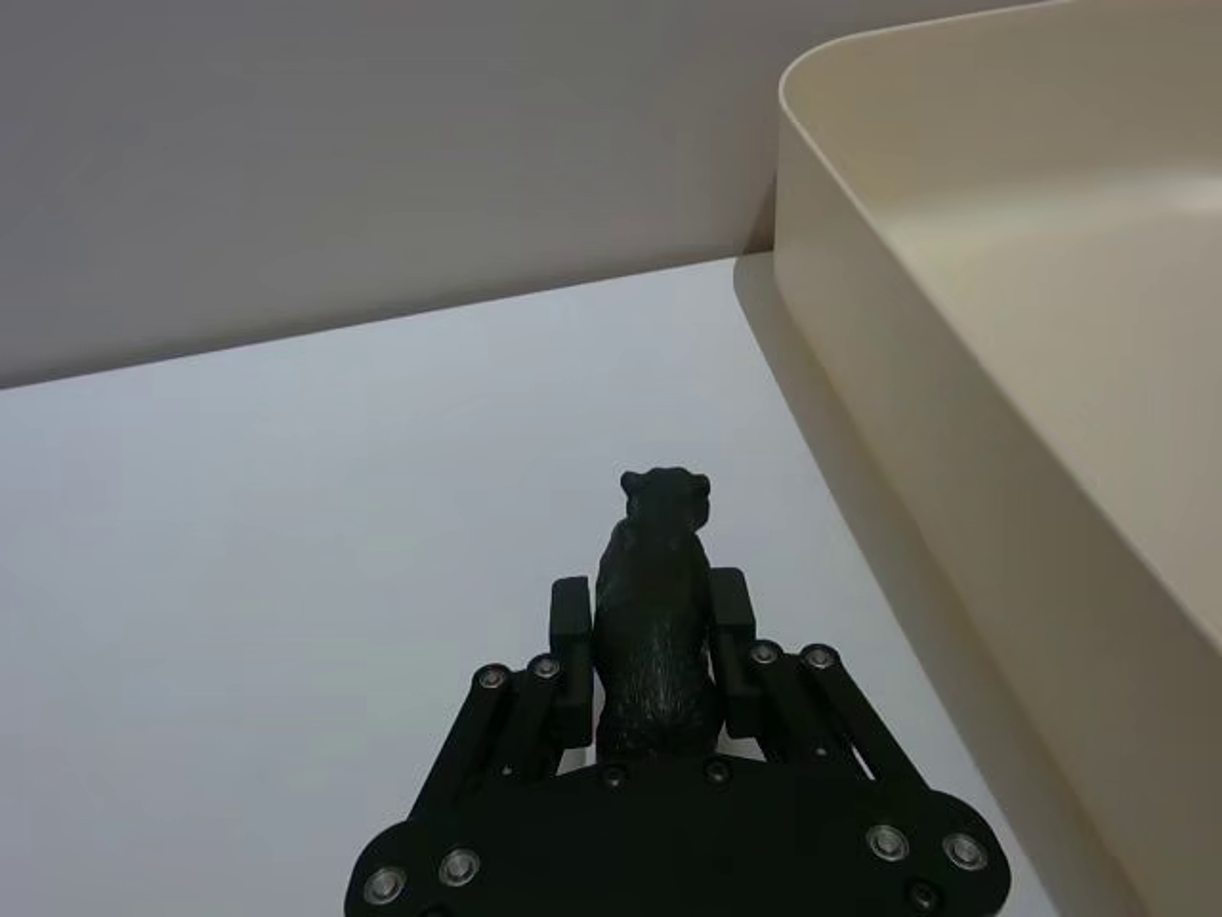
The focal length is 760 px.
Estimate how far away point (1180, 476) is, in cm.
21.6
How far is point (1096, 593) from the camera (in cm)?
13.0
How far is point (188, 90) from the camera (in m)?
0.219
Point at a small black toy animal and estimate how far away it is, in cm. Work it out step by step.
Location: (652, 593)
Edges: (596, 615), (709, 610)
Span in pixels = √((709 − 596)² + (615 − 610)²) = 113 px
Physical span ≈ 2.4 cm
Distance from the camera = focal length × physical span ÷ span in pixels = 760 × 2.4 ÷ 113 = 16.1 cm
